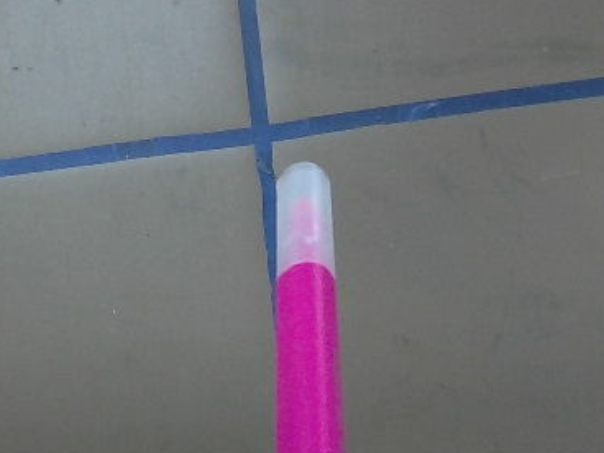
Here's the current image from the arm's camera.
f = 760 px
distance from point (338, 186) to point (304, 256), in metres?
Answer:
~0.241 meters
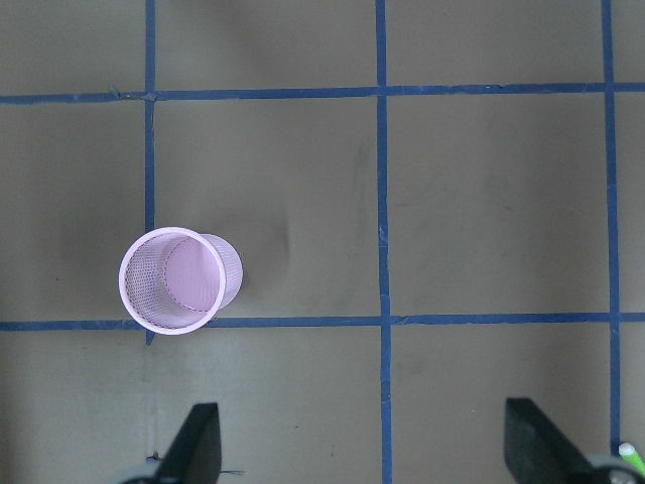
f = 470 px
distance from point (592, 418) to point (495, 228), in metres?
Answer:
~0.223 meters
